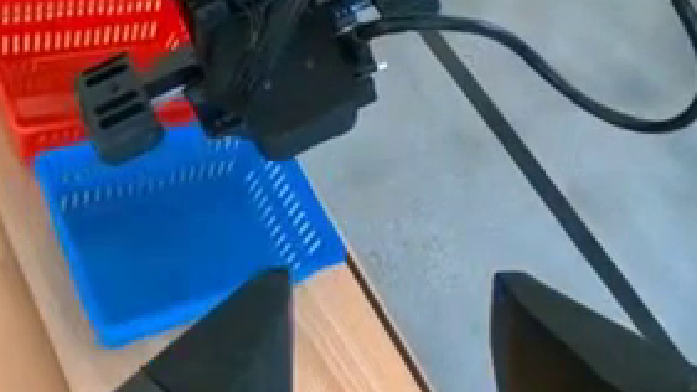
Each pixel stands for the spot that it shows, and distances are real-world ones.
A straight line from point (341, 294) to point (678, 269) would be 1.74 metres long.
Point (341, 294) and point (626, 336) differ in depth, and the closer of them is point (626, 336).
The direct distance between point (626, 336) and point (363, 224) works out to 1.66 metres.
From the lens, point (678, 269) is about 2.07 metres away.
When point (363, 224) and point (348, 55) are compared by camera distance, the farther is point (363, 224).
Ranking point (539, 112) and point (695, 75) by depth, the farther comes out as point (695, 75).
